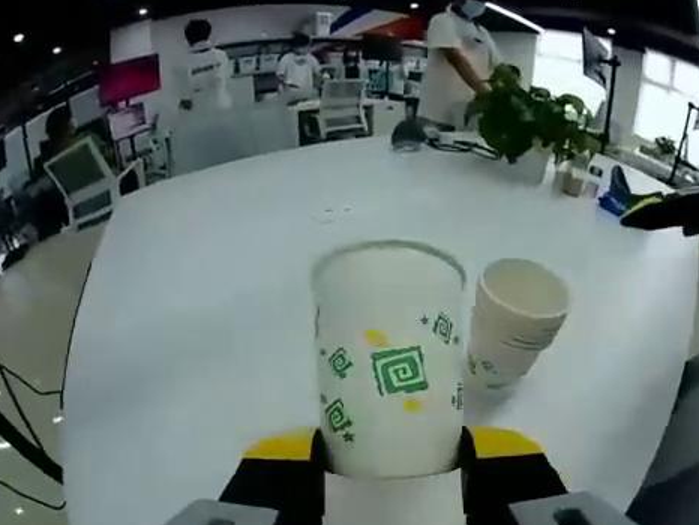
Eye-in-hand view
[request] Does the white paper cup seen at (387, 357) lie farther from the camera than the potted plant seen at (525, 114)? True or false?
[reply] False
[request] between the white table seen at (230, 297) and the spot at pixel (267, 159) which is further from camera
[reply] the spot at pixel (267, 159)
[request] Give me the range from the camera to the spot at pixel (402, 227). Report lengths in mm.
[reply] About 538 mm from the camera.
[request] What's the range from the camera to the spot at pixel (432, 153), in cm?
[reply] It's roughly 100.9 cm from the lens.
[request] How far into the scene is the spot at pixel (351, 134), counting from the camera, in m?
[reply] About 3.014 m from the camera.
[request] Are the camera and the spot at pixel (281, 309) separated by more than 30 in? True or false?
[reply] False
